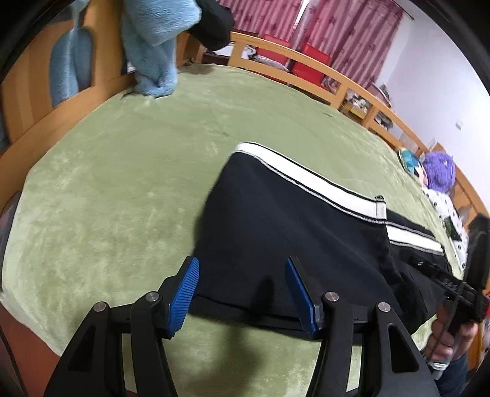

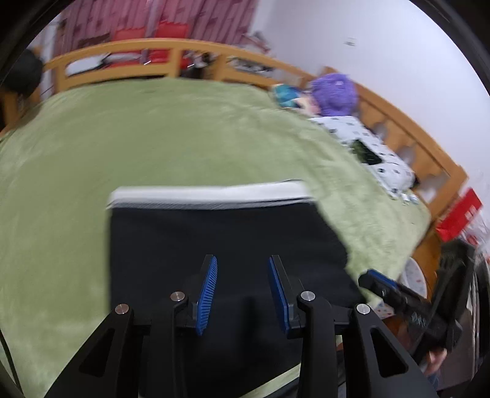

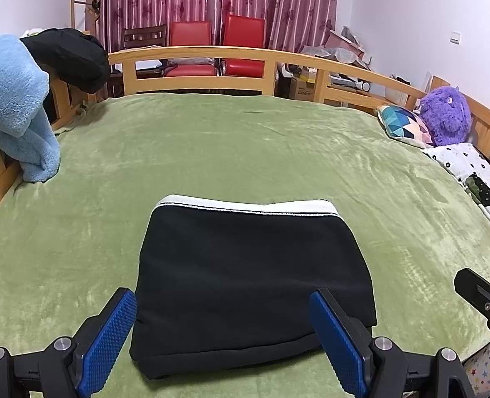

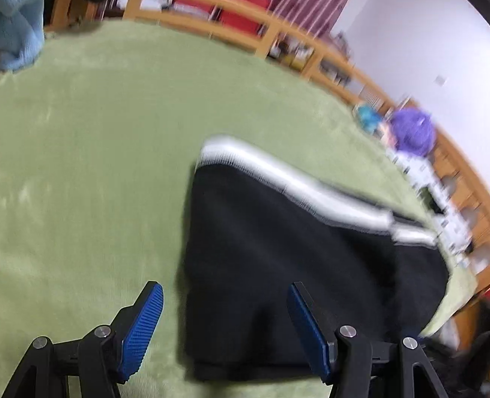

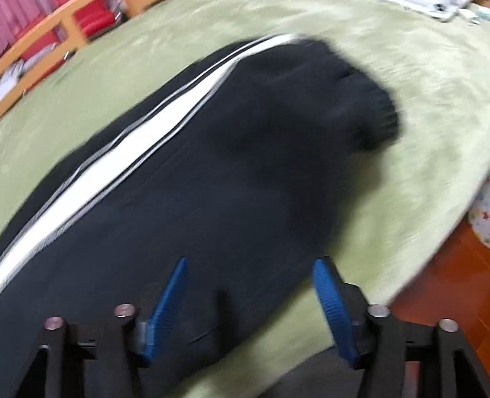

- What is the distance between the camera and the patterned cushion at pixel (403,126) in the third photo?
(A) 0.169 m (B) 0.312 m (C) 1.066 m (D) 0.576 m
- C
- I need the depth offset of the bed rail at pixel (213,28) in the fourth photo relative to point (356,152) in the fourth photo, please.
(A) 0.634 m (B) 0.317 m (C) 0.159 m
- C
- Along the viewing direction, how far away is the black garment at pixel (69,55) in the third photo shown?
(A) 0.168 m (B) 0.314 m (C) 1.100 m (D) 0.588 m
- D
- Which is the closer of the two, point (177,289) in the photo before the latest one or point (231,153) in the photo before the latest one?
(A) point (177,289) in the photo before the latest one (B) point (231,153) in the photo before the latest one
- A
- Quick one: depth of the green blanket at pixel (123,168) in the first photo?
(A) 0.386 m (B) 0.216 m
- B
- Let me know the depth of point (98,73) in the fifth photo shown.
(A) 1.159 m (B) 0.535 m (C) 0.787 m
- B
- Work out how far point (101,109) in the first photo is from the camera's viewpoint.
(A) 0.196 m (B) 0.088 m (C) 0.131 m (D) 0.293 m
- D
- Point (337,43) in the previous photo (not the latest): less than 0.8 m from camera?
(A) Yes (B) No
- B
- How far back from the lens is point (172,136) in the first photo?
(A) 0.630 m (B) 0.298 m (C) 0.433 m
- B
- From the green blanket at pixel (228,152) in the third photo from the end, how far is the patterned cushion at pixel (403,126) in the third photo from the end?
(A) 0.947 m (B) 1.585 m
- A
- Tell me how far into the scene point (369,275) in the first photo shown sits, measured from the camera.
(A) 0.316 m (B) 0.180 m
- B
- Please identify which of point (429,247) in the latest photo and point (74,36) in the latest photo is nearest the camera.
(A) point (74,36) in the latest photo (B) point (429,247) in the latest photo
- B
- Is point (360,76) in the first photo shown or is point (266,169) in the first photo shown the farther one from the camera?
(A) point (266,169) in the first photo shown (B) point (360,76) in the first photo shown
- B
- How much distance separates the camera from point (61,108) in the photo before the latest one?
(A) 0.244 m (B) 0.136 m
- A
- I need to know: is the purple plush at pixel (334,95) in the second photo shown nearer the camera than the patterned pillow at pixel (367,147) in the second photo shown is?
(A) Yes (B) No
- B
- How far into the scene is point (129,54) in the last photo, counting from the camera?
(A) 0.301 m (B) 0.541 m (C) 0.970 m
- B
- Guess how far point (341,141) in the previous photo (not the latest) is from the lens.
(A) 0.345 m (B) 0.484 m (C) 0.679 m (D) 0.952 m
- C
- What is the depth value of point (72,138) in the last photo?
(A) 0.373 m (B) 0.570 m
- A
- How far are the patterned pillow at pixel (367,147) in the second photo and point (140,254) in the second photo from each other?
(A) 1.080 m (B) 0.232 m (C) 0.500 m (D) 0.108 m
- A
